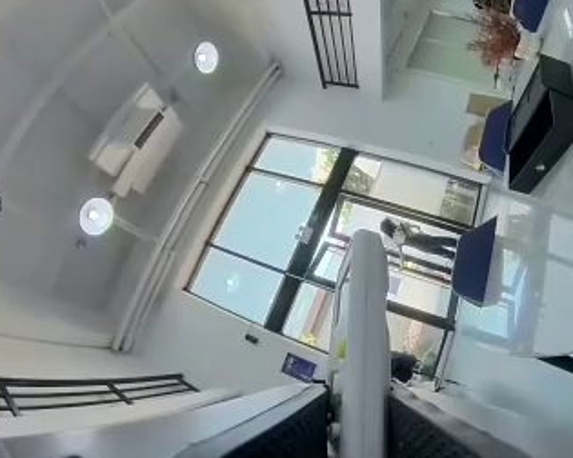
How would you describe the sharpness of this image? The image is somewhat soft and lacks fine detail.
If I'm looking through this camera, how far away is pixel (384,162) (meters)? 4.54 m
So how far away from us is the spot located at (359,382) in this picture (meters)? 0.09 m
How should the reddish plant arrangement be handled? Gently, supporting it from its base.
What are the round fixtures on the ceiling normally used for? They are normally used to illuminate the room.
What's the distance from my viewpoint to pixel (241,204) (meters)? 5.07 m
